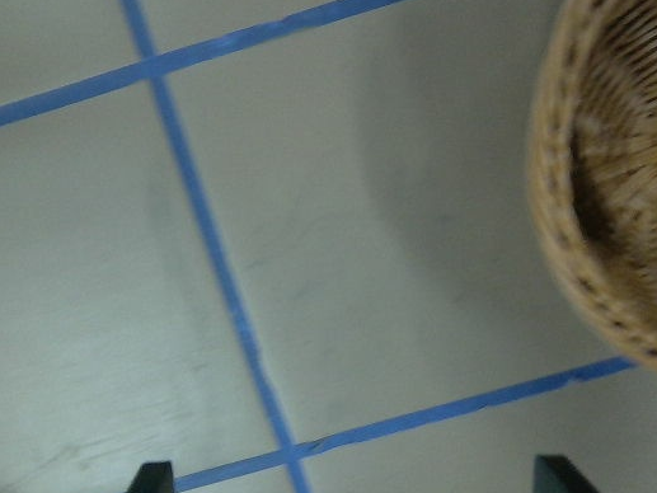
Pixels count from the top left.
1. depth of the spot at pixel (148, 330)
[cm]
33.6 cm
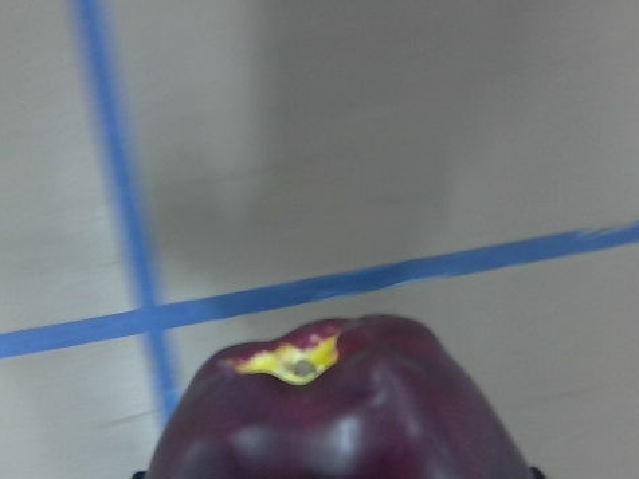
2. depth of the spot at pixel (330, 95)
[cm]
23.0 cm
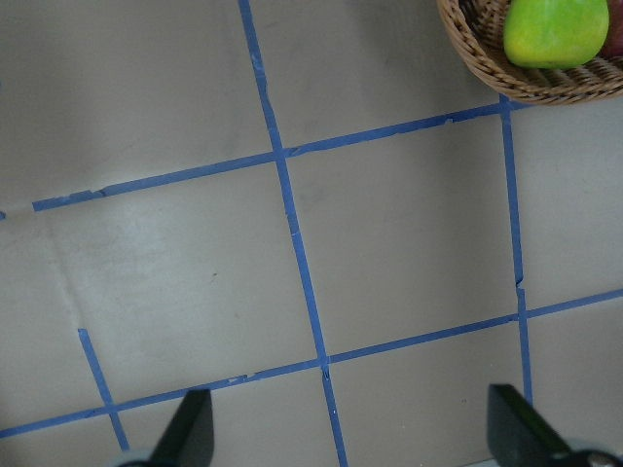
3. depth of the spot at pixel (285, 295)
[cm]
48.9 cm
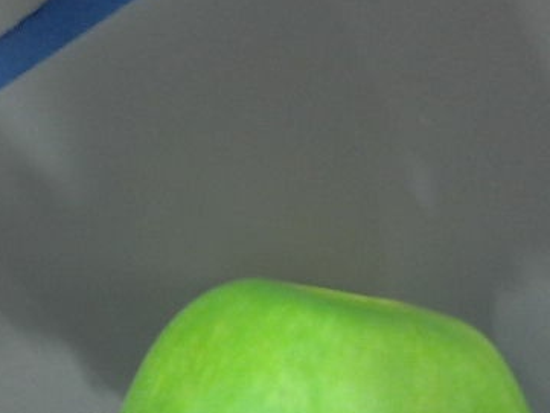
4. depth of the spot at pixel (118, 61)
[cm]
15.0 cm
